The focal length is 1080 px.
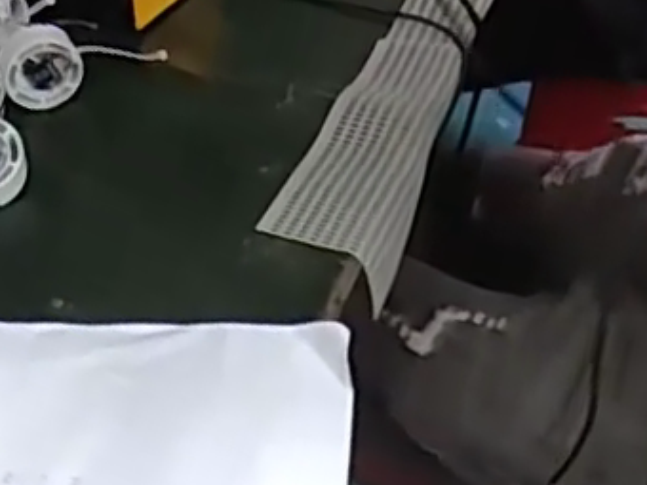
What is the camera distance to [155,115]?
29.42 inches

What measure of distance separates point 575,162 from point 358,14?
251 millimetres

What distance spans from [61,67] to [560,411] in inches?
15.38

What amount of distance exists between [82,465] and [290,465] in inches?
3.69

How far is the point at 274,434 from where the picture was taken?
19.60 inches

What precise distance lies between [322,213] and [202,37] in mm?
240

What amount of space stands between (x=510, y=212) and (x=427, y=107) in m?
0.296

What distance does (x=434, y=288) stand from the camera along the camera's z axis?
79.5 centimetres

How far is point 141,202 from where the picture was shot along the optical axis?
27.94 inches

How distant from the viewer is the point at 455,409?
0.728m

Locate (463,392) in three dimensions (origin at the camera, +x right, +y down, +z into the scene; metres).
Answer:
(0.087, 0.096, 0.727)

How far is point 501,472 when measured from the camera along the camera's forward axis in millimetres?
723

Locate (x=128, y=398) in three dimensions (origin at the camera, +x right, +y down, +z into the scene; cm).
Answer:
(-9.3, 7.5, 51.4)

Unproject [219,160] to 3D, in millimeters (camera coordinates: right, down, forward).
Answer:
(-72, -56, 743)

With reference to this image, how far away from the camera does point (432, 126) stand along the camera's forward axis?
2.333 ft

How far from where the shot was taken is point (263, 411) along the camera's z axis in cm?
50.4

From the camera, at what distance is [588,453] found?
708 millimetres
